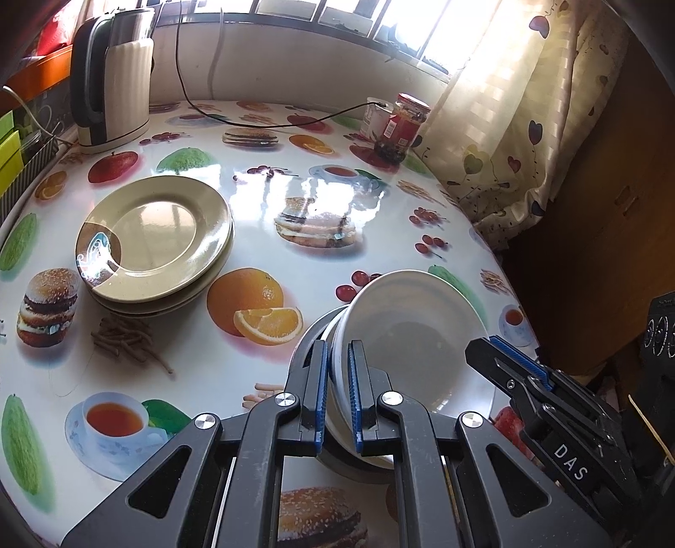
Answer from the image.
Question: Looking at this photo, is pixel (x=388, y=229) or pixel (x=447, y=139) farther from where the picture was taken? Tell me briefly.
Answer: It's pixel (x=447, y=139).

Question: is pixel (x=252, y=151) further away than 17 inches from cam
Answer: no

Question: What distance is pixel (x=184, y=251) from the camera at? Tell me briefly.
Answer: Estimated at 7.2 inches.

